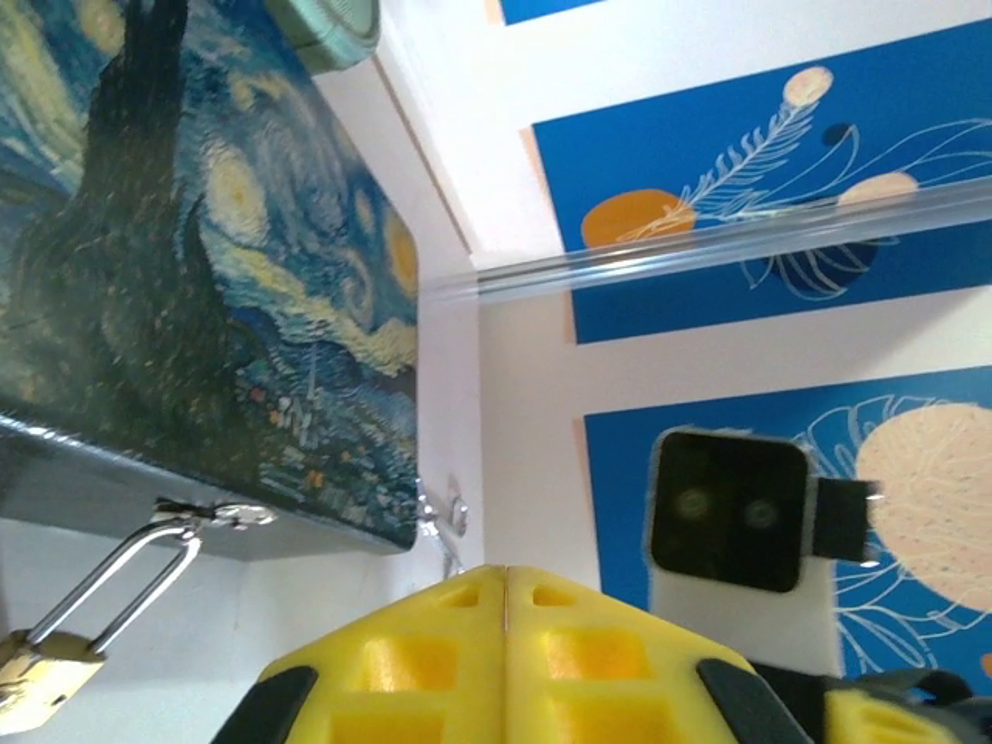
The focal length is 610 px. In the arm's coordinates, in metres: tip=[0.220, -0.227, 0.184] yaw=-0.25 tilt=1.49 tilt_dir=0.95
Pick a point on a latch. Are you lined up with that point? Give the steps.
Latch: pixel (210, 516)
Spot straight below the gripper: (31, 641)
Offset right in the picture ≈ 0.045 m
Offset up in the picture ≈ 0.051 m
Picture right, in the arm's axes = (cos(yaw), sin(yaw)) = (cos(-0.25), sin(-0.25)) = (0.969, -0.247)
Picture up, in the arm's axes = (-sin(yaw), cos(yaw)) = (0.247, 0.969)
Move = offset right × picture right + offset up × picture up = 0.045 × (0.969, -0.247) + 0.051 × (0.247, 0.969) = (0.056, 0.038) m
Target = tip + move = (0.220, -0.227) + (0.056, 0.038) = (0.276, -0.189) m
Length of the move = √(0.056² + 0.038²) = 0.068 m
Lined up (within 0.02 m)? 0.068 ≥ 0.02, so no
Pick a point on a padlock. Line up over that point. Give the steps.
Padlock: pixel (39, 668)
Spot straight below the gripper: (31, 641)
Offset right in the picture ≈ 0.055 m
Offset up in the picture ≈ 0.015 m (measured parallel to the ground, though from here the point appears below the landing spot)
Picture right, in the arm's axes = (cos(yaw), sin(yaw)) = (cos(-0.25), sin(-0.25)) = (0.969, -0.247)
Picture up, in the arm's axes = (-sin(yaw), cos(yaw)) = (0.247, 0.969)
Move = offset right × picture right + offset up × picture up = 0.055 × (0.969, -0.247) + 0.015 × (0.247, 0.969) = (0.057, 0.001) m
Target = tip + move = (0.220, -0.227) + (0.057, 0.001) = (0.277, -0.226) m
Length of the move = √(0.057² + 0.001²) = 0.057 m
Lined up before the move (within 0.02 m)? 0.057 ≥ 0.02, so no
